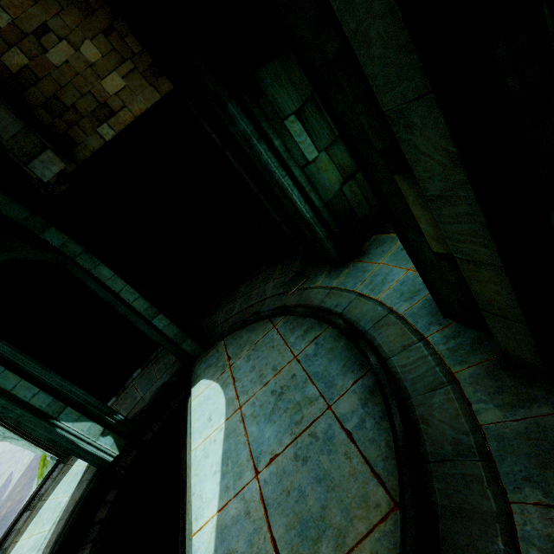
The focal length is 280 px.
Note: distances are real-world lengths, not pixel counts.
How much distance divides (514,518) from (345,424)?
2034mm

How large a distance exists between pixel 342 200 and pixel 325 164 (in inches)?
39.9

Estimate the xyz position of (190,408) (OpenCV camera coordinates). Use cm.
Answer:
(-237, 358, 755)

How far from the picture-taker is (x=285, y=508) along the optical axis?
384 centimetres

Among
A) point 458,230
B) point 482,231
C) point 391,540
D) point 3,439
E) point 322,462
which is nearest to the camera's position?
point 482,231

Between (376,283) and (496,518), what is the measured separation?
4116 millimetres

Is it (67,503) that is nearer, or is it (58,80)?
(58,80)

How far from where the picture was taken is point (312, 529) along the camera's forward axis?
11.3ft

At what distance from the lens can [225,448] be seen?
5.38 metres

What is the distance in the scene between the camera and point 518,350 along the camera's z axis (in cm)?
309

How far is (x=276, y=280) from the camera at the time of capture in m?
9.61

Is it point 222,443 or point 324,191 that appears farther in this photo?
point 324,191

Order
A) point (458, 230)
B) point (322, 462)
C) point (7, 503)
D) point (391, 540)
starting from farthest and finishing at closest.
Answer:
1. point (7, 503)
2. point (322, 462)
3. point (391, 540)
4. point (458, 230)

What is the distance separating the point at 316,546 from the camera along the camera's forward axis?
3.29 meters

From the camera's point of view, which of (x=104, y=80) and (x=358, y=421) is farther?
(x=104, y=80)

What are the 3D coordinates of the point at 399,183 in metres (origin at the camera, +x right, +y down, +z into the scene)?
(1.33, -1.01, 3.01)

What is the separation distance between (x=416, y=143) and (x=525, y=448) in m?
3.13

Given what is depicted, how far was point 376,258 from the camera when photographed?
6.83 metres

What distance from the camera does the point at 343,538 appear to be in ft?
10.5

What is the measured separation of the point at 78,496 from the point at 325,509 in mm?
7571

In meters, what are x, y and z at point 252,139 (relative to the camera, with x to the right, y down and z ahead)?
(-0.55, -3.04, 6.14)

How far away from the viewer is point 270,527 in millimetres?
3779

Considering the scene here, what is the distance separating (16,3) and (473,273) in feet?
33.2
